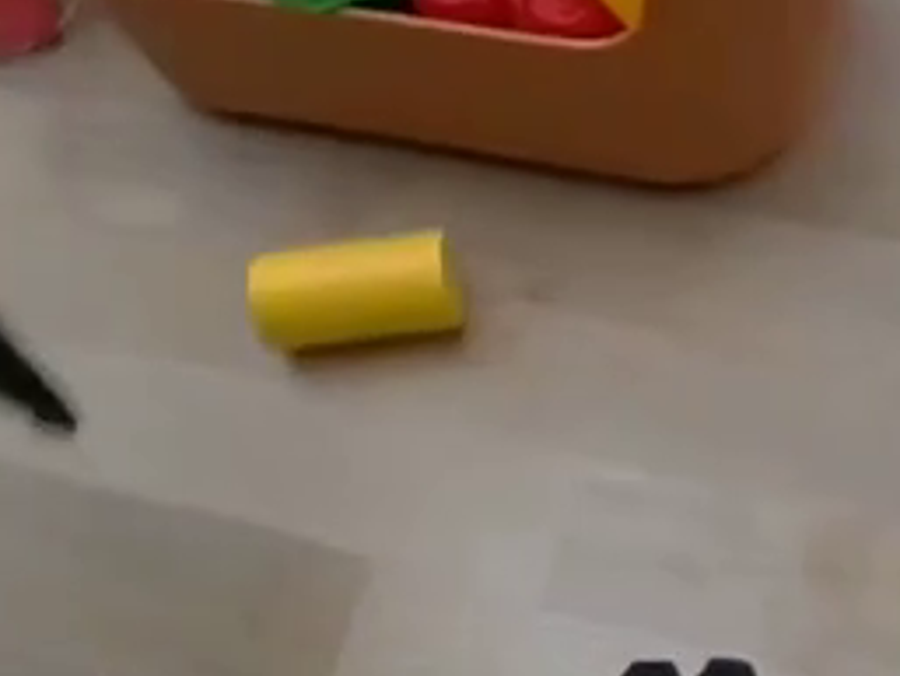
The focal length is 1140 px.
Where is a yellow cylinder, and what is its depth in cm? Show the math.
Position in the image: (358, 295)
Endpoints: (250, 308), (459, 281)
Span in the image = √((459 - 250)² + (308 - 281)²) = 211 px
Actual span ≈ 6.5 cm
Depth = focal length × actual span / span in the image = 1140 × 6.5 / 211 = 35.1 cm
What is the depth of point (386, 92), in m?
0.350
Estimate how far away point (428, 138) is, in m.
0.373
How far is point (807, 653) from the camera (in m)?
0.309
